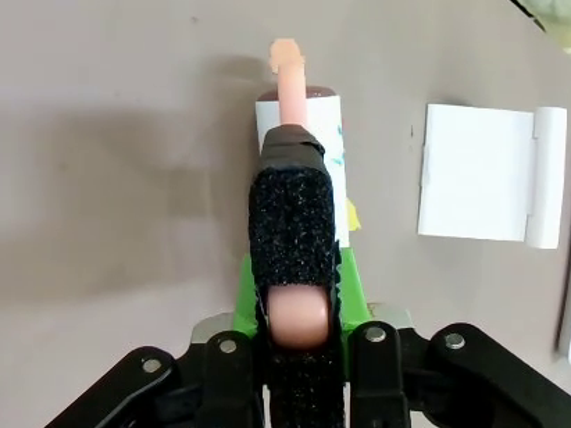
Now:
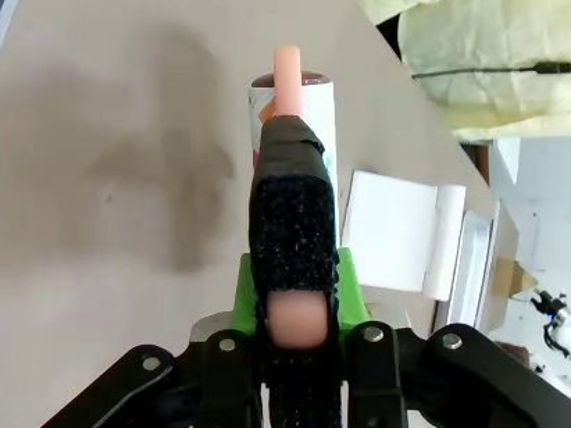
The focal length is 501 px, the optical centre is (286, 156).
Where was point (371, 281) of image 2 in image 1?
[460, 232]
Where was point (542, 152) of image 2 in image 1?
out of view
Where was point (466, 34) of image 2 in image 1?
out of view
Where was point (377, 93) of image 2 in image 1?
[450, 14]
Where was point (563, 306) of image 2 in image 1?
out of view
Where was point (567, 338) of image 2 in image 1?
out of view
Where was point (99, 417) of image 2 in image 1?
on the gripper
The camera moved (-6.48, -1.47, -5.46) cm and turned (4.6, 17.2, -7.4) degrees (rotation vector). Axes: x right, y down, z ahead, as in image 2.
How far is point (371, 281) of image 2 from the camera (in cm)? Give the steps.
Same point in image 1: (460, 232)
Lens distortion: too large to triangulate
Estimated depth ≈ 44.8 cm
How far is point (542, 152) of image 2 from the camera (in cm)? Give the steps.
Same point in image 1: out of view, so can't triangulate
Estimated depth ≈ 363.8 cm
